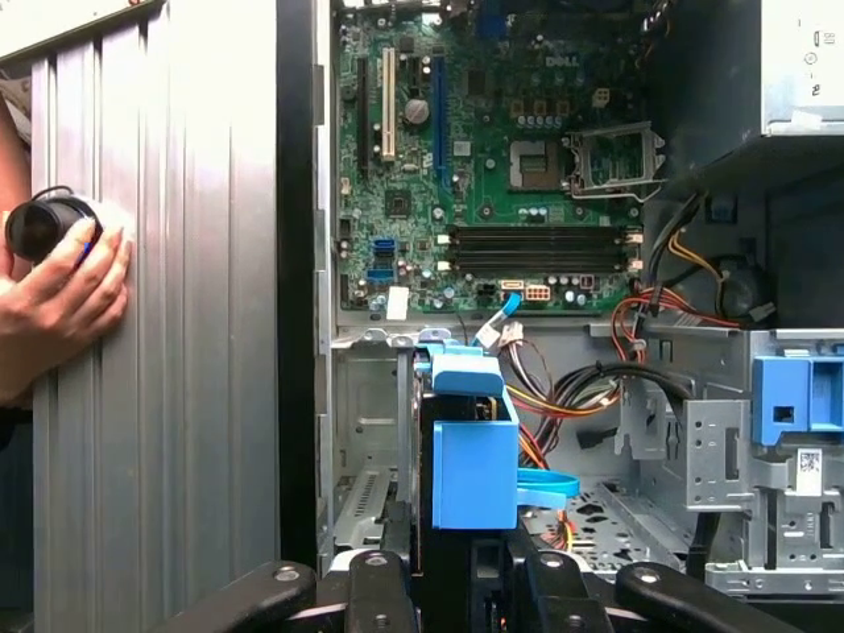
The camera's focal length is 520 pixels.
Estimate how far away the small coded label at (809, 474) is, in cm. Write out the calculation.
Physical size ≈ 2.5 cm
Opposite edges: (809, 449), (809, 495)
Size in pixels = 495 − 449 = 46 px
Distance = focal length × physical size / size in pixels = 520 × 2.5 / 46 = 28.3 cm
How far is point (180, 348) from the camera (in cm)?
44.5
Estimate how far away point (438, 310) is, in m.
0.421
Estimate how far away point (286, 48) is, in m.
0.264
